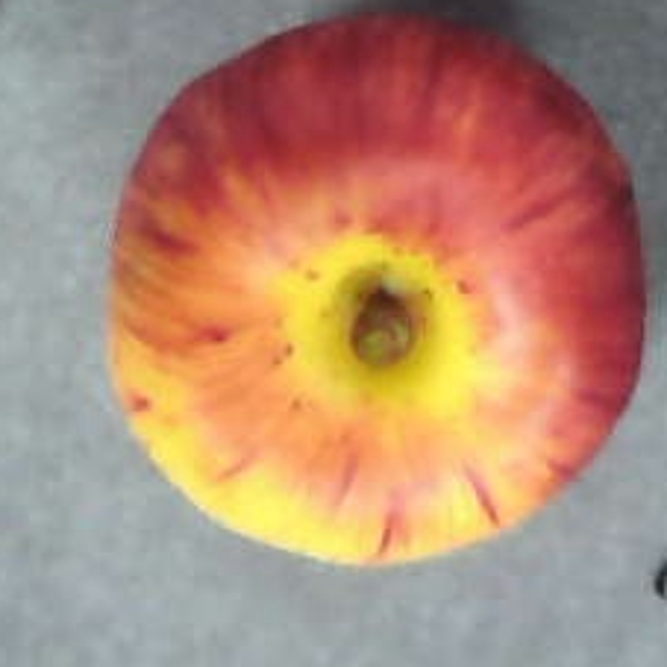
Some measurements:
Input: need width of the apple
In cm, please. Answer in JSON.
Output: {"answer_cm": 6}
